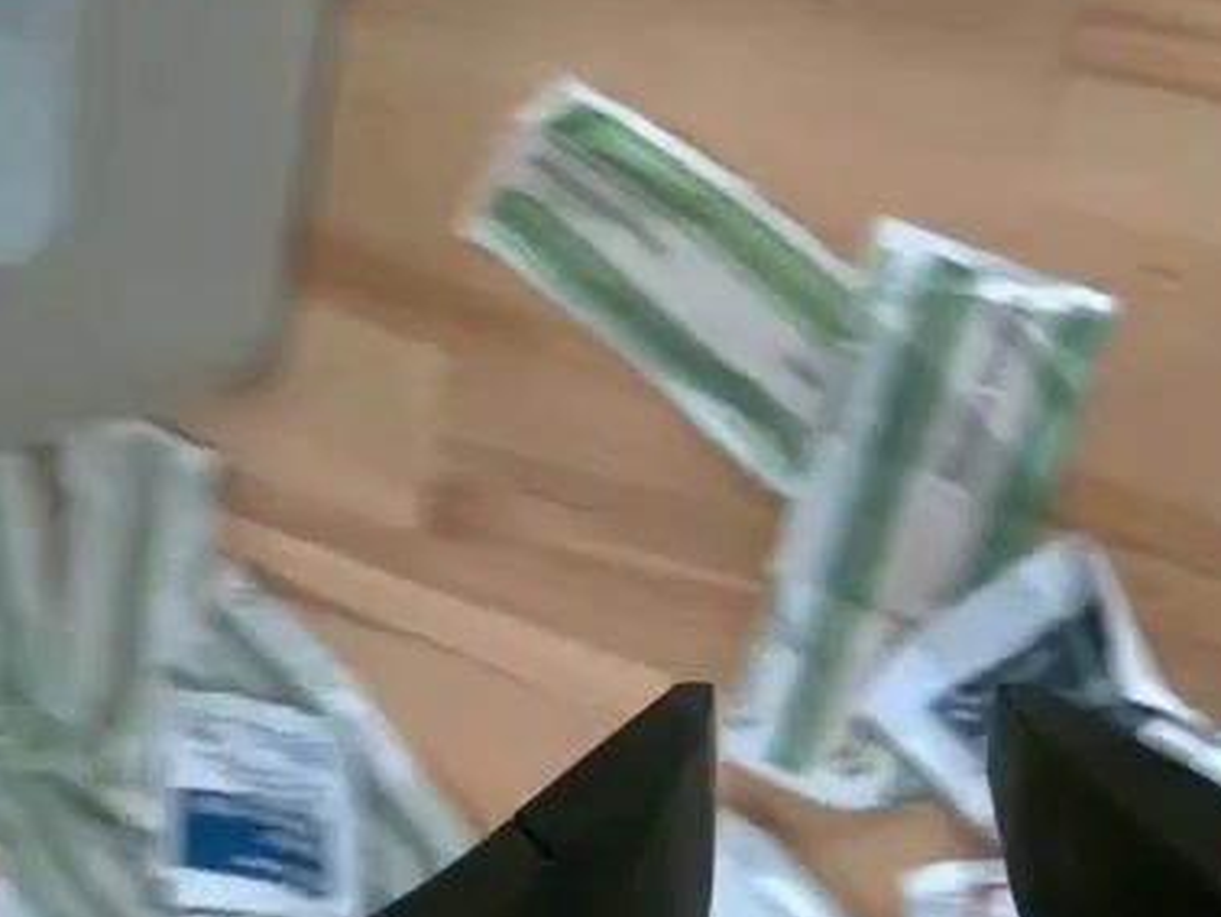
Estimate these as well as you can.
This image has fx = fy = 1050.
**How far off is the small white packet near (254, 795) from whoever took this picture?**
~21.5 cm

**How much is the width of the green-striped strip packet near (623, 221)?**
~3.2 cm

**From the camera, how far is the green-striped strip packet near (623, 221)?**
~16.3 cm

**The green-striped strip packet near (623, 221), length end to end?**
~6.5 cm

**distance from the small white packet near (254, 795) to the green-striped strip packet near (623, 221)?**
~14.2 cm

